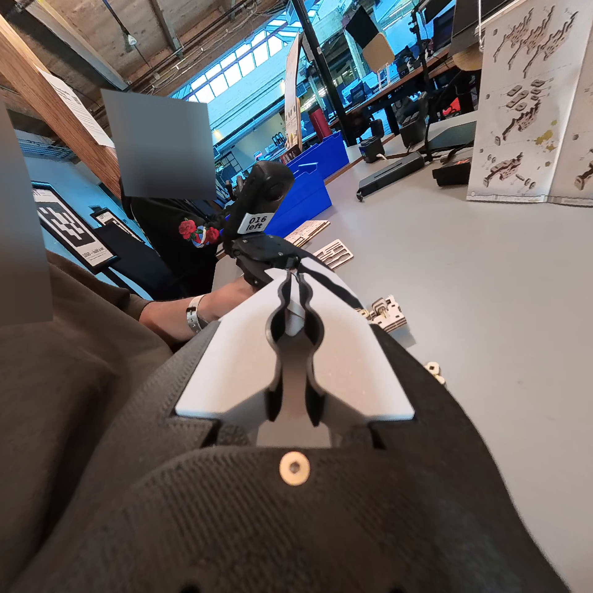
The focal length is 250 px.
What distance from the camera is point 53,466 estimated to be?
184mm

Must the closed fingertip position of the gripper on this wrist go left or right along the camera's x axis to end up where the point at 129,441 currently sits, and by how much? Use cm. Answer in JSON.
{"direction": "left", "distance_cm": 3.9}

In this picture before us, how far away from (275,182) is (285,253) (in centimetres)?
7.5

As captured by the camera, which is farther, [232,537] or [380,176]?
[380,176]

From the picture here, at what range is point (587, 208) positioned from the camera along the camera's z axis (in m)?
0.213

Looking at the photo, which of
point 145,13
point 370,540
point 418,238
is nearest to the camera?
point 370,540

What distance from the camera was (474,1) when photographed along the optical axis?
10.72 inches

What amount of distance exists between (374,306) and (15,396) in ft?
0.981

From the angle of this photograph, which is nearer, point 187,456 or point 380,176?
point 187,456

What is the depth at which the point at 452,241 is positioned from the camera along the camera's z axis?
27.5cm

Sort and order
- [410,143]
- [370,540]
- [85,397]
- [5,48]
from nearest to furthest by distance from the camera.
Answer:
[370,540], [85,397], [410,143], [5,48]

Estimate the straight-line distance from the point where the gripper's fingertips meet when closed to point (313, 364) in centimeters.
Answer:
8.2

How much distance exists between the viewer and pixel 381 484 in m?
0.048

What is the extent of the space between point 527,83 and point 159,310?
50.5cm

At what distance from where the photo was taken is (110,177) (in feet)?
5.347

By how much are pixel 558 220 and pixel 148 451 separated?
329 millimetres

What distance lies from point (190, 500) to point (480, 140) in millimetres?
395

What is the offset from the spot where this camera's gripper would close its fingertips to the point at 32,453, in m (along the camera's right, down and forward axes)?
(-0.188, 0.126, 0.025)

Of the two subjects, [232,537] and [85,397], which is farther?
[85,397]

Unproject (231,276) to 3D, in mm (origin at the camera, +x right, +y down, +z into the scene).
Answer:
(-167, -52, 637)

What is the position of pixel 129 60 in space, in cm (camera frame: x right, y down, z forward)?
(-290.9, -411.7, 434.4)

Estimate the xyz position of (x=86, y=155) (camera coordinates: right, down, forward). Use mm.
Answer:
(-1325, -886, 1566)

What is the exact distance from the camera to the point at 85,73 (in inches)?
150.22

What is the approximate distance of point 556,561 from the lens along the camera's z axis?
0.098 meters

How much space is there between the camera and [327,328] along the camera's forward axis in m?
0.093

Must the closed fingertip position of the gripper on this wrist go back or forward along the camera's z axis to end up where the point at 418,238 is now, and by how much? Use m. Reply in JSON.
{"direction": "forward", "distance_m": 0.163}

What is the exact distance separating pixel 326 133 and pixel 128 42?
5.014 meters
